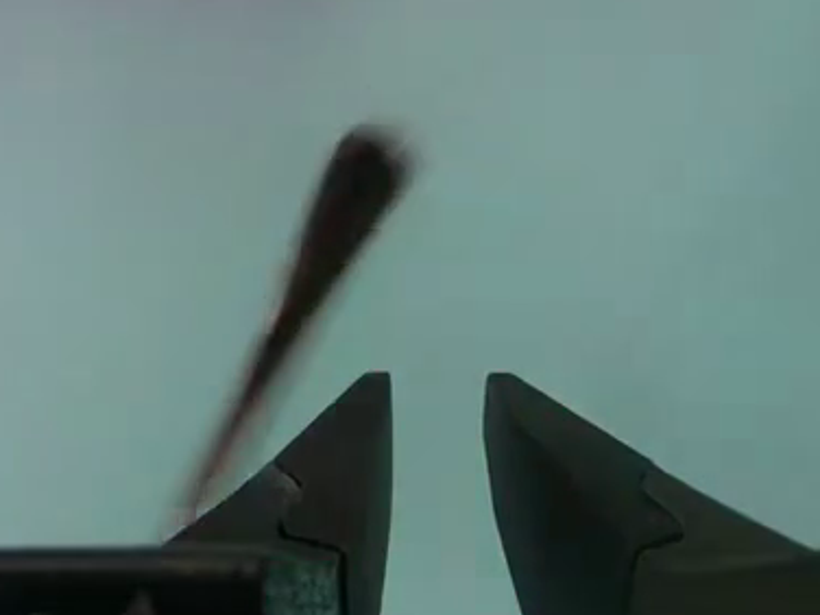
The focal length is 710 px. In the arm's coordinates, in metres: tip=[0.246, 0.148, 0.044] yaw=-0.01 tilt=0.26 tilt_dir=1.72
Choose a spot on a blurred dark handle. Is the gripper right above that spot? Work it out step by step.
Blurred dark handle: at (326, 254)
Spot straight below the gripper: (431, 337)
Gap right in the image ≈ -0.024 m
Gap up in the image ≈ 0.020 m
Image right, in the arm's axes = (cos(yaw), sin(yaw)) = (cos(-0.01), sin(-0.01)) = (1.000, -0.010)
Image up, in the arm's axes = (-sin(yaw), cos(yaw)) = (0.010, 1.000)
Move = gap right * image right + gap up * image up = -0.024 * (1.000, -0.010) + 0.020 * (0.010, 1.000) = (-0.024, 0.020) m
New position = tip + move = (0.246, 0.148) + (-0.024, 0.020) = (0.222, 0.168) m
Distance to move = sqrt((-0.024)^2 + 0.020^2) = 0.031 m
Lined up (within 0.02 m)? 0.031 >= 0.02, so no
